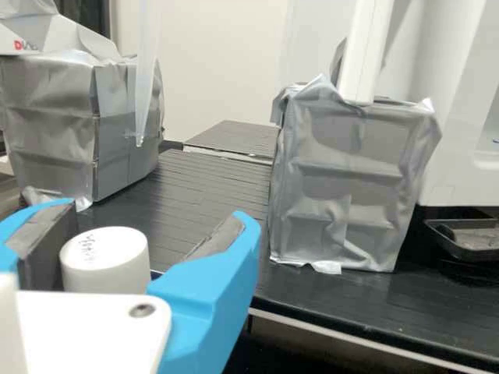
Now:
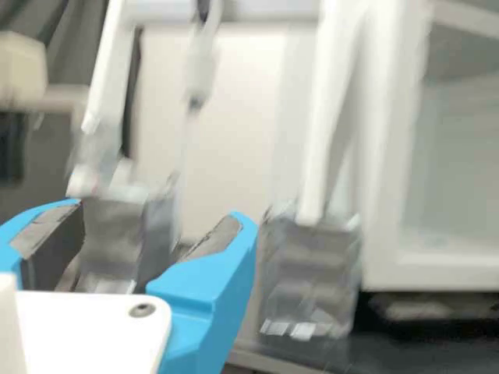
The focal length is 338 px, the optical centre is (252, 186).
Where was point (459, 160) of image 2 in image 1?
out of view
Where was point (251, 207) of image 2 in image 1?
[253, 106]
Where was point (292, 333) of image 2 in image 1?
[316, 264]
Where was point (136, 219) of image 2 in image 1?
[82, 96]
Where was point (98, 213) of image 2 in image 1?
[27, 86]
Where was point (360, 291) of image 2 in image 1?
[417, 207]
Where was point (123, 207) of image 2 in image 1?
[61, 78]
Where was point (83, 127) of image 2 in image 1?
out of view
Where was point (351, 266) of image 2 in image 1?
[417, 172]
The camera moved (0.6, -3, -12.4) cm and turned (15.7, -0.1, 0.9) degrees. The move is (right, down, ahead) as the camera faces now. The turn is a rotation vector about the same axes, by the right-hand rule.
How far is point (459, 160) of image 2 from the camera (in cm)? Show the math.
In image 1: out of view, so can't triangulate
Depth by eye ≈ 53.7 cm
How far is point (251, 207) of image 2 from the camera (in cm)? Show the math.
In image 1: (253, 106)
Lens distortion: small
Without the rotation = (253, 106) rotated by (-15.7, 0.1, -0.9) degrees = (253, 200)
Parallax in y = 200 - 207 = -7 px, too small to triangulate
Depth by eye ≈ 129.9 cm
